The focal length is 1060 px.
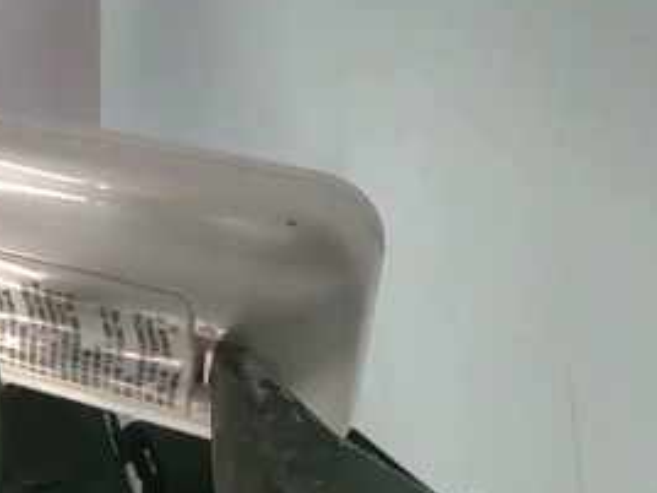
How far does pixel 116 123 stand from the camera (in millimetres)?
643

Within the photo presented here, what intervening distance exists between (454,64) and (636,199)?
8.5 cm

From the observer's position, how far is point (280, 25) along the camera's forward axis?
45.4 cm

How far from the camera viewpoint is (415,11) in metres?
0.373

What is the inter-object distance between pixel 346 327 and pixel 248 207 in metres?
0.021

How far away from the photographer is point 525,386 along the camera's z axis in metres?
0.348

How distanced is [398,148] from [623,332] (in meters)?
0.115

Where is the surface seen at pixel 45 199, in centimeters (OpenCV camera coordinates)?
(-3.9, -0.6, 14.2)

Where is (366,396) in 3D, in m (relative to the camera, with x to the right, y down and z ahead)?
(0.012, 0.059, 0.427)

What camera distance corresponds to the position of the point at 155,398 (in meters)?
0.153

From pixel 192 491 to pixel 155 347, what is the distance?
12.29 inches

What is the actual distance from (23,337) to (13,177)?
26 millimetres

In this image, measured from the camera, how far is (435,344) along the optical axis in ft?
1.264

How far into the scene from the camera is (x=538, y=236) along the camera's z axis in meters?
0.334

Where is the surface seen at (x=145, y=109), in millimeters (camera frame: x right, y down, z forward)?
(-106, -79, 597)

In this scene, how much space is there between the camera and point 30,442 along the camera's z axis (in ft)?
1.363

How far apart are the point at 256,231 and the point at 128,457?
326 mm

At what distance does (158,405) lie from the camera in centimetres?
15.4
